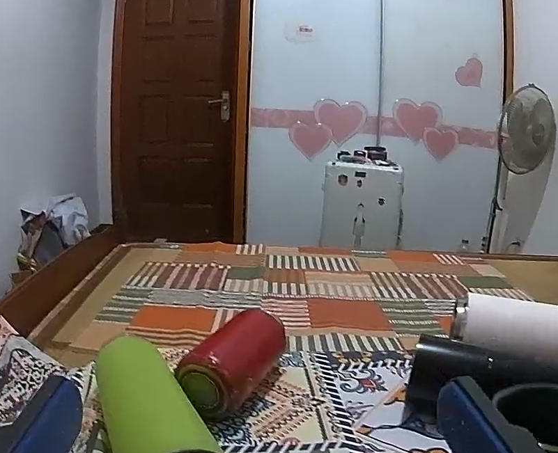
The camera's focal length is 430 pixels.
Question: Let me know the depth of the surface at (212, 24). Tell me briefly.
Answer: Close to 2.60 meters.

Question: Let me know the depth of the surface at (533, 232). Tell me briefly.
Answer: Close to 1.99 meters.

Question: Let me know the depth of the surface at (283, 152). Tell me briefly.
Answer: Close to 2.24 meters.

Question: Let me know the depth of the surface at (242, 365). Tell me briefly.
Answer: Close to 0.32 meters.

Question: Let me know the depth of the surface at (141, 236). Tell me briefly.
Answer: Close to 2.90 meters.

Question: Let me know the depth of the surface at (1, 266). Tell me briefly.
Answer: Close to 1.55 meters.

